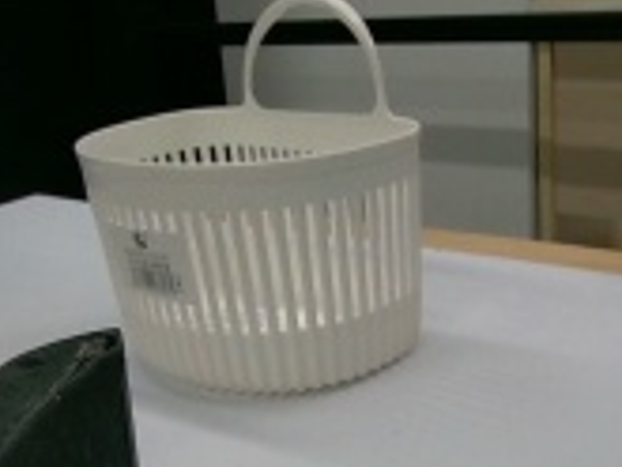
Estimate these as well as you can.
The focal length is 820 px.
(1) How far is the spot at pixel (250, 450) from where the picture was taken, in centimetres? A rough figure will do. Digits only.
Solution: 31
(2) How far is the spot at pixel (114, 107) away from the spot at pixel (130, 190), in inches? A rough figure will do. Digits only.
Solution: 42
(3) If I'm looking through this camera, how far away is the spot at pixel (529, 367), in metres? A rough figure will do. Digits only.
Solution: 0.35
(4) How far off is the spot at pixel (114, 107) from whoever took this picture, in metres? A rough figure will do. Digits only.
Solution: 1.37
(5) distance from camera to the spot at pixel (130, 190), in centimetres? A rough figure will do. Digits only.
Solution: 33
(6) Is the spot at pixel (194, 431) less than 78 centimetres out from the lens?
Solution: Yes
